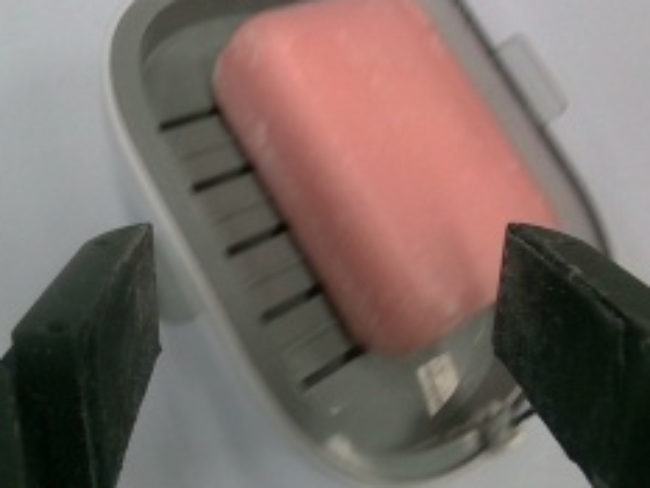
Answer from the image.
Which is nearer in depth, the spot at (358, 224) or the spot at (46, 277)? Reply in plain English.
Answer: Of the spot at (358, 224) and the spot at (46, 277), the lower depth value goes to the spot at (358, 224).
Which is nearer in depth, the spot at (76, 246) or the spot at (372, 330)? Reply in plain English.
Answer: Weighing the spot at (76, 246) against the spot at (372, 330) for camera distance, the nearer is the spot at (372, 330).
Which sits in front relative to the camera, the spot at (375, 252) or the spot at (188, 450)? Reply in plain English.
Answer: Checking the spot at (375, 252) against the spot at (188, 450), the one with less depth is the spot at (375, 252).
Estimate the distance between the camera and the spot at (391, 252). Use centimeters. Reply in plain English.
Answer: The spot at (391, 252) sits 13.5 cm from the camera.
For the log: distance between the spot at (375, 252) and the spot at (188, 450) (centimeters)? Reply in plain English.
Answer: Measured point to point, the spot at (375, 252) and the spot at (188, 450) are 8.4 cm apart.
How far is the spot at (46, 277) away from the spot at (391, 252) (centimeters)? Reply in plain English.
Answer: Measured in 3D, the distance from the spot at (46, 277) to the spot at (391, 252) is 10.7 cm.
